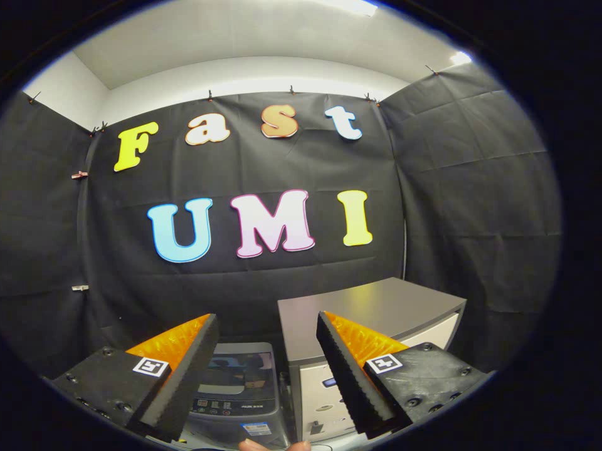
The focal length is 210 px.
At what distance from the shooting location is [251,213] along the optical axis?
2.925 feet

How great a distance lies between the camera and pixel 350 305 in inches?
17.73

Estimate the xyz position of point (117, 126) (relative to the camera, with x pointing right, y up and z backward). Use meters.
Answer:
(-1.124, 0.774, -0.758)

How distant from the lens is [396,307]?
0.387 meters

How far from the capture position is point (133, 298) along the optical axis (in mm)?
697

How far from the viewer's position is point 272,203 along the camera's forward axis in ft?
3.015

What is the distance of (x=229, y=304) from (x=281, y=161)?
2.647 ft

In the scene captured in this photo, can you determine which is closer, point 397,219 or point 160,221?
point 160,221

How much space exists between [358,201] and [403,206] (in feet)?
0.995

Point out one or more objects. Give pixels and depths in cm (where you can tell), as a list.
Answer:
- creased black cloth wall (31,238)
- taller cabinet (363,310): 40.6 cm
- washing machine (237,391)
- dark glossy lid (237,366): 45.2 cm

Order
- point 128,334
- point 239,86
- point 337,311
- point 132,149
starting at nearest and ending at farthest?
point 337,311
point 128,334
point 132,149
point 239,86

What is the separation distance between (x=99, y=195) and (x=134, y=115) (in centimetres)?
65.4

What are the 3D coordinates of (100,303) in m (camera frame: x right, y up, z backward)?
(-1.034, -0.473, -0.606)

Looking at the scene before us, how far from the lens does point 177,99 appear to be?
872mm

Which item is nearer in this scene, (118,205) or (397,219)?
(118,205)

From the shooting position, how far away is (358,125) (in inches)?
42.05

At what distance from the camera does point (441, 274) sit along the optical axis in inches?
33.03

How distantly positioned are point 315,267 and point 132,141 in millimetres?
1287
